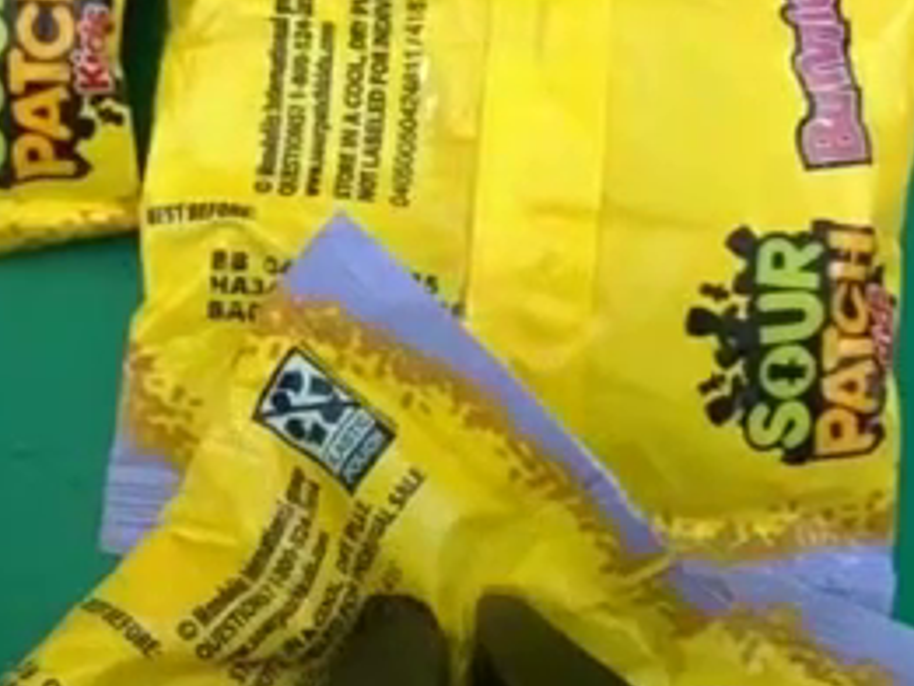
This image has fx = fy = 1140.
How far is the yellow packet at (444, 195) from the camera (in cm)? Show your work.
True size ≈ 7.3 cm
Edges: (148, 171), (902, 233)
Size in the image = √((902 - 148)² + (233 - 171)²) = 757 px
Depth = focal length · true size / size in the image = 1140 · 7.3 / 757 = 11.0 cm
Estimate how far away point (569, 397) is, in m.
0.106
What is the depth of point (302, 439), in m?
0.104
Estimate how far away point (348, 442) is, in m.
0.104
